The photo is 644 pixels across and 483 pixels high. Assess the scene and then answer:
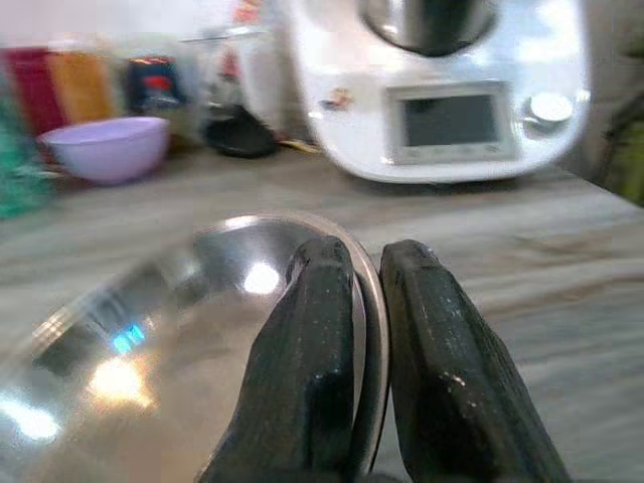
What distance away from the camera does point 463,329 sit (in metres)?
0.066

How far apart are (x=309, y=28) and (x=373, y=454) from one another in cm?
44.6

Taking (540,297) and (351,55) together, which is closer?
(540,297)

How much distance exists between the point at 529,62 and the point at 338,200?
23.3 cm

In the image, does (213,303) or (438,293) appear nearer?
(438,293)

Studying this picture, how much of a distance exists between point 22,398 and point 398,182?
1.050ft

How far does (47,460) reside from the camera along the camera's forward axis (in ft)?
0.489

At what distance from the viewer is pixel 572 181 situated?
1.324ft

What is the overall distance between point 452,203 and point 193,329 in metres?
0.274

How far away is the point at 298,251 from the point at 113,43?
2.093 feet

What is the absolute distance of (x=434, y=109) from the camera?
1.305 ft

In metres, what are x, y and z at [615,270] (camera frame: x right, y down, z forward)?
(0.188, 0.023, 0.263)

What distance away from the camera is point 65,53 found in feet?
1.745

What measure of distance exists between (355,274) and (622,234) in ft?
0.968

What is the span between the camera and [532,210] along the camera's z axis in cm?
35.1

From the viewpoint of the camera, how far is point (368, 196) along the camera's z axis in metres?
0.406

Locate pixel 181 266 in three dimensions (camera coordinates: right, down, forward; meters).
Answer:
(-0.064, 0.014, 0.186)

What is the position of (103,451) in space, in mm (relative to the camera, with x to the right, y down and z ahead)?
(-79, 78, 147)

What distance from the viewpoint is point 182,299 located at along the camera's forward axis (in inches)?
7.25

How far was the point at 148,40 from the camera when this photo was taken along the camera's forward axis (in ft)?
1.968

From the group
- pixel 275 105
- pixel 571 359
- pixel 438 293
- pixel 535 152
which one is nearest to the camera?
pixel 438 293

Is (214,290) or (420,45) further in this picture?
(420,45)

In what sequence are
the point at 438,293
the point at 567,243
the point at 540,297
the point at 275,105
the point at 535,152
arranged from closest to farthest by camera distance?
1. the point at 438,293
2. the point at 540,297
3. the point at 567,243
4. the point at 535,152
5. the point at 275,105
